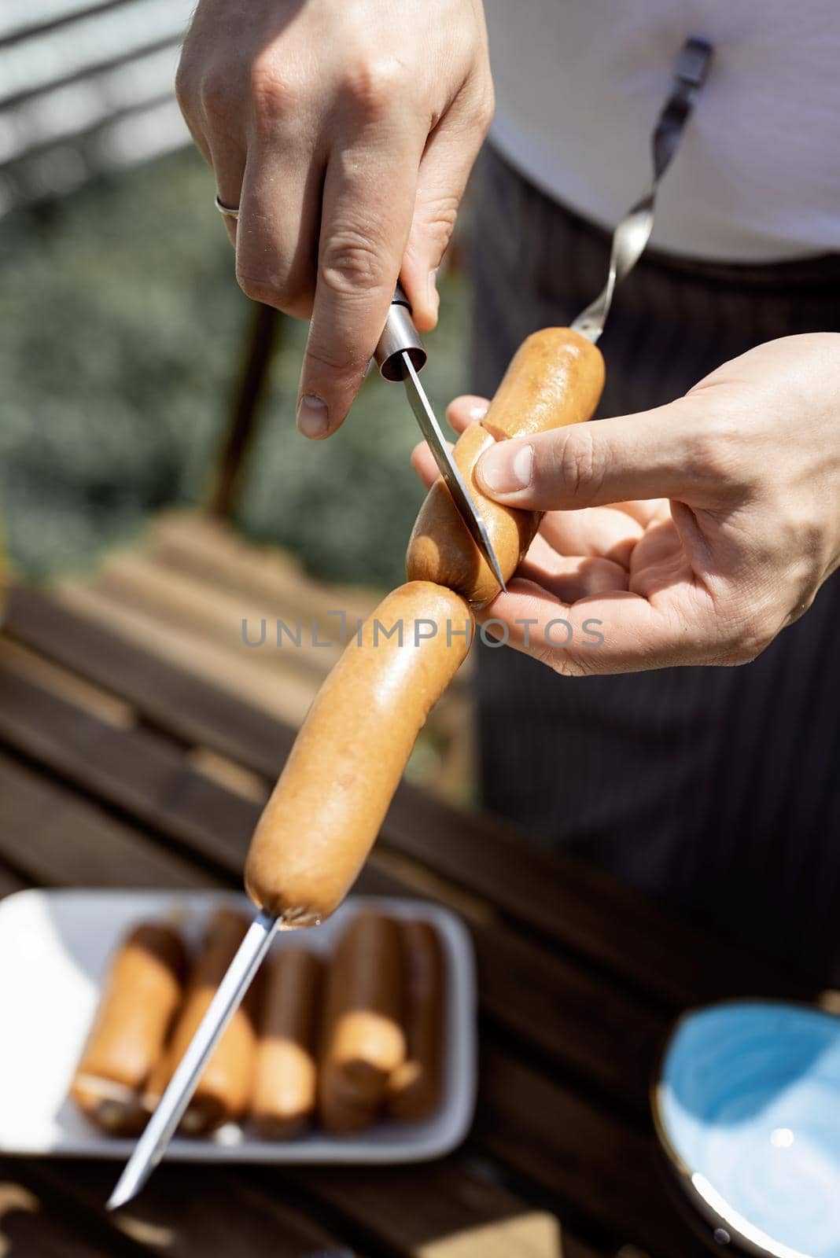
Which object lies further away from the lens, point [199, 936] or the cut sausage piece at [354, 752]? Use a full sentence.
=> Between the cut sausage piece at [354, 752] and point [199, 936], the one that lies farther from the camera is point [199, 936].
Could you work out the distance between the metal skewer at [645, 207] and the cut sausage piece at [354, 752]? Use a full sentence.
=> Between the metal skewer at [645, 207] and the cut sausage piece at [354, 752], the distance is 204 mm.
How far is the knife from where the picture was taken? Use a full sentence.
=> Measured from the camera, the knife is 440 mm away.
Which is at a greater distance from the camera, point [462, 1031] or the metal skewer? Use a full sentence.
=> Of point [462, 1031] and the metal skewer, the camera is farther from point [462, 1031].
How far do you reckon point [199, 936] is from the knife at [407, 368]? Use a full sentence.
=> Point [199, 936] and the knife at [407, 368] sit about 273 mm from each other.
